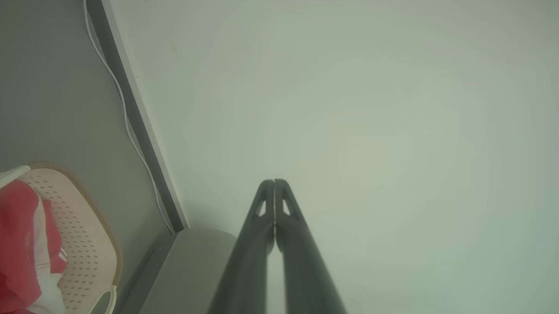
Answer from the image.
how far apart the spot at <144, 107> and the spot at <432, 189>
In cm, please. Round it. Roughly 104 centimeters.
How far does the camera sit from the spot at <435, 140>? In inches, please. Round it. Roughly 29 inches.
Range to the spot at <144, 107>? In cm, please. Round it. Roughly 72 centimeters.
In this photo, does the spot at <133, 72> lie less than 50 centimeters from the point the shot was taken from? Nope.
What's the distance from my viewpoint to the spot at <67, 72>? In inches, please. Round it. Roughly 21 inches.
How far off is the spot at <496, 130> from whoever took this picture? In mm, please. Roughly 710 millimeters.
